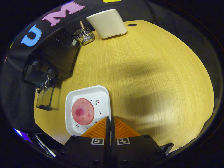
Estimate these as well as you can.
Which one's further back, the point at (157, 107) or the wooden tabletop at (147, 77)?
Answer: wooden tabletop at (147, 77)
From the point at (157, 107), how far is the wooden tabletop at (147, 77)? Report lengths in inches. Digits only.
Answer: 3.2
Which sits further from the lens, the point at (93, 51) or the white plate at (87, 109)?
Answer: point at (93, 51)
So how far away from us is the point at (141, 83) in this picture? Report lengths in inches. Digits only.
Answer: 6.4
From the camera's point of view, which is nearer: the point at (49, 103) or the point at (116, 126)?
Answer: point at (116, 126)
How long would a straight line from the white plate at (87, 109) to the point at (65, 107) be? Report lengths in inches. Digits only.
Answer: 3.1
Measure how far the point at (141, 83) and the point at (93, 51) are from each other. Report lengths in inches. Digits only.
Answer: 9.4
